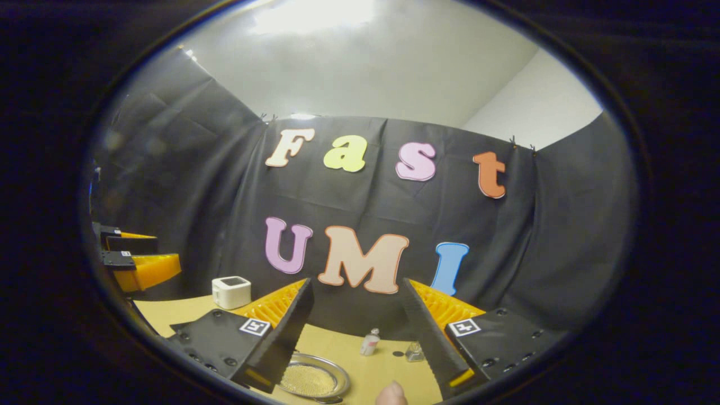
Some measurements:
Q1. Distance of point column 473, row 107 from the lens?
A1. 165.7 centimeters

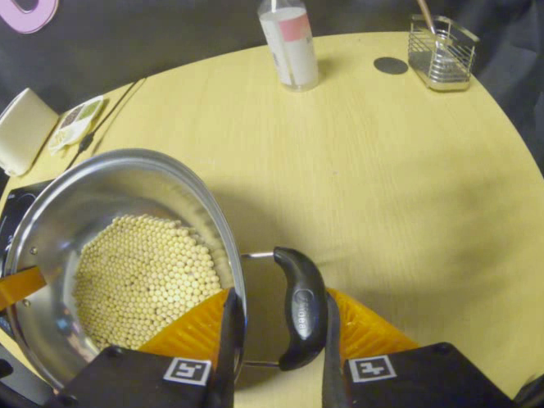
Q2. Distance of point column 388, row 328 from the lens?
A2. 9.5 centimeters

